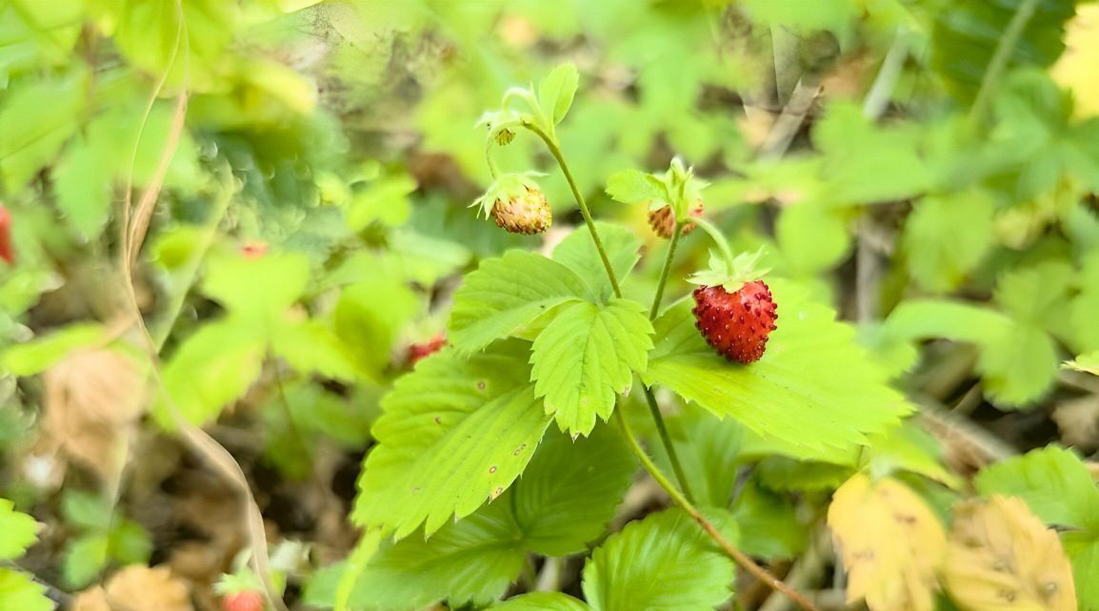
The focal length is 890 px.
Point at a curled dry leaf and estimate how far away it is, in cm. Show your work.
Location: (93, 406)
Edges: (85, 463), (104, 348)
Size in the image = √((104 - 85)² + (463 - 348)²) = 117 px
True size ≈ 2.6 cm
Depth = focal length × true size / size in the image = 890 × 2.6 / 117 = 19.8 cm
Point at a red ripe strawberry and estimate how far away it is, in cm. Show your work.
Location: (736, 319)
Edges: (693, 294), (768, 335)
Size in the image = √((768 - 693)² + (335 - 294)²) = 85 px
True size ≈ 1.2 cm
Depth = focal length × true size / size in the image = 890 × 1.2 / 85 = 12.6 cm
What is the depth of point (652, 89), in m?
0.270
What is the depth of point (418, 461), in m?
0.140
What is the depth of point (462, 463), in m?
0.135
